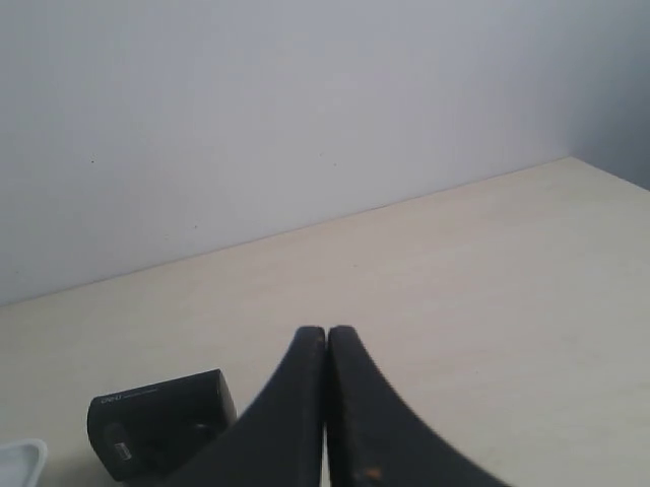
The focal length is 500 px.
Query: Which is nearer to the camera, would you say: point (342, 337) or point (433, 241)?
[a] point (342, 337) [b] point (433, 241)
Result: [a]
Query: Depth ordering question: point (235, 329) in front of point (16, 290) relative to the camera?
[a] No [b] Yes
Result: [b]
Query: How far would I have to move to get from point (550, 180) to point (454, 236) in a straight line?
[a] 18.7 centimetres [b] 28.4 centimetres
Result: [a]
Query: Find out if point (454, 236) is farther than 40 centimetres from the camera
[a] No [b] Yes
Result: [b]
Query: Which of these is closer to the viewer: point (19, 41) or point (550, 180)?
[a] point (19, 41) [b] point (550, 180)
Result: [a]
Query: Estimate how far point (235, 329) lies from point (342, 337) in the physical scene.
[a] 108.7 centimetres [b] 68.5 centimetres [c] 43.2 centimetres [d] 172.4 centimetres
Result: [c]
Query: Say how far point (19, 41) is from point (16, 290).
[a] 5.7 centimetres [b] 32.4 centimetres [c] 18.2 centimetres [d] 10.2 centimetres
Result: [b]
